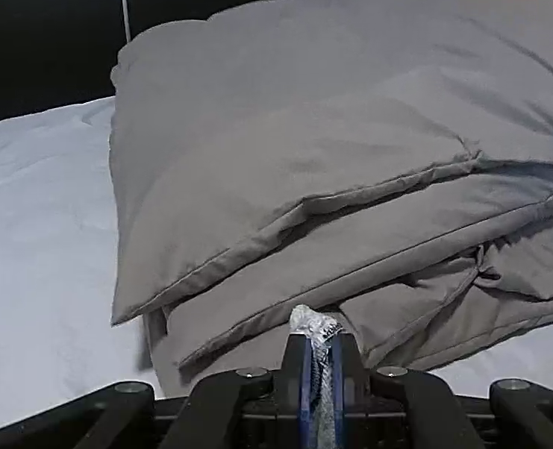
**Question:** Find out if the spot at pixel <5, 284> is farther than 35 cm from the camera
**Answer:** yes

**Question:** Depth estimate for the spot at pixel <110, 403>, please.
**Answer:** I'd say 9 cm.

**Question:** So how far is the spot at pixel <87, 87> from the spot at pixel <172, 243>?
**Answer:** That's roughly 188 cm.

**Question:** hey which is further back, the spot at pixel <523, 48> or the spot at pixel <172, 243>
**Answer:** The more distant is the spot at pixel <523, 48>.

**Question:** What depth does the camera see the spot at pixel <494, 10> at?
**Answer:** Approximately 87 cm.

